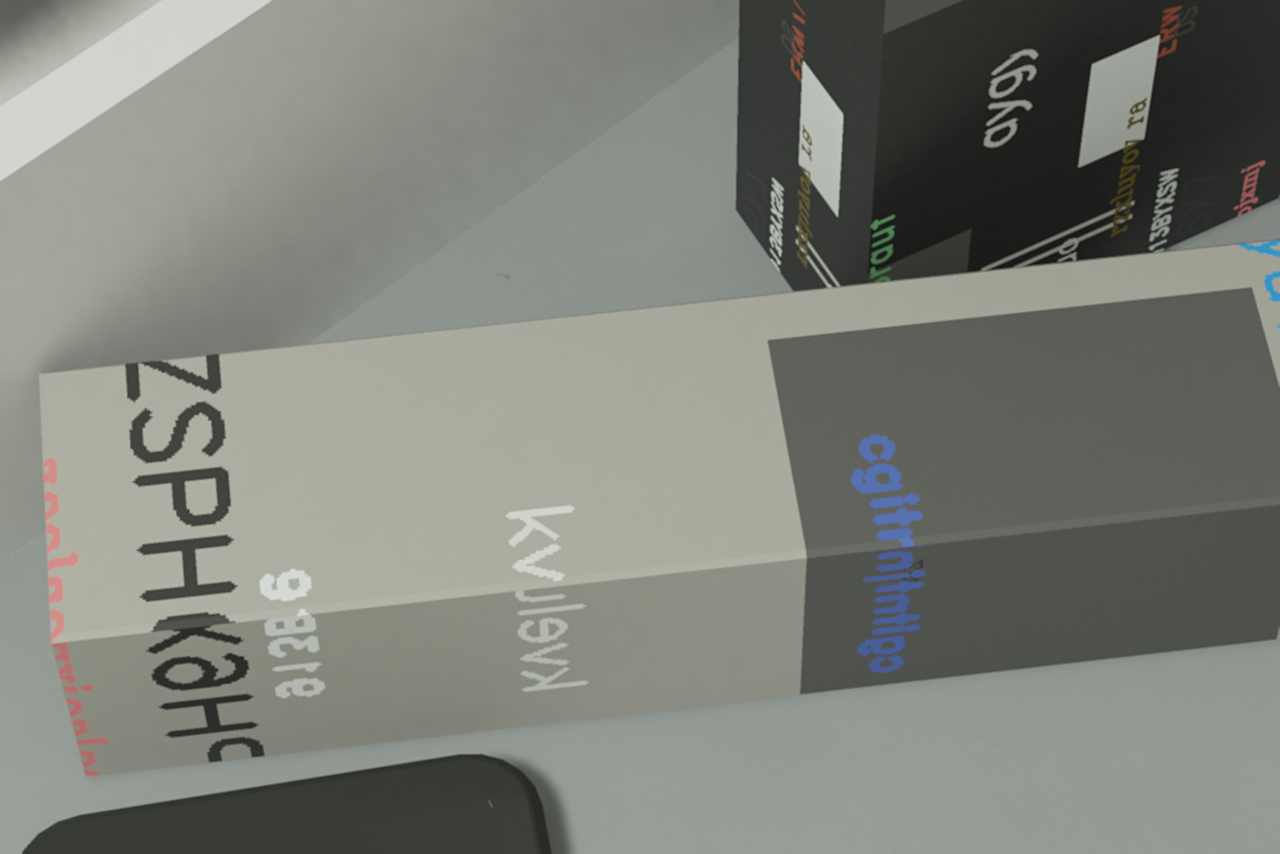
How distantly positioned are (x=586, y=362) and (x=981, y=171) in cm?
6.2

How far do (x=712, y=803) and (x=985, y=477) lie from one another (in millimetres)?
59

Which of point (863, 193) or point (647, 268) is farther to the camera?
point (647, 268)

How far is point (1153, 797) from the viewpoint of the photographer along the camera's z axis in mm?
517

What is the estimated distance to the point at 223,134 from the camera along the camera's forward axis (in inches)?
20.22

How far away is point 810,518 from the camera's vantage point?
50.1 centimetres

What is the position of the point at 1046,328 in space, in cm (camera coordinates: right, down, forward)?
(5.5, -1.3, 51.8)

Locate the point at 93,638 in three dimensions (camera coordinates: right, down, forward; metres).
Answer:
(-0.071, 0.027, 0.492)

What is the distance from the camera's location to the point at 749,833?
1.689 feet

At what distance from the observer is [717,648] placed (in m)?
0.514

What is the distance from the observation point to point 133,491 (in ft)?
1.654

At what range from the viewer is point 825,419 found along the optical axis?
0.510 m

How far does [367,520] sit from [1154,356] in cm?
10.9

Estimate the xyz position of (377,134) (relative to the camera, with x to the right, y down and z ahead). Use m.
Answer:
(-0.037, -0.042, 0.540)

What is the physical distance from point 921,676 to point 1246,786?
4.7 cm

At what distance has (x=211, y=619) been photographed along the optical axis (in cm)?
49.3

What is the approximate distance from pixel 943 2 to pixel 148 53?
0.341 feet

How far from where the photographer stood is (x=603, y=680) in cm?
51.7

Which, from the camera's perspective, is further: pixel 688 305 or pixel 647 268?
pixel 647 268

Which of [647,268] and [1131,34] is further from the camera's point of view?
[647,268]

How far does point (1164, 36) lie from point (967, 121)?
0.104 ft
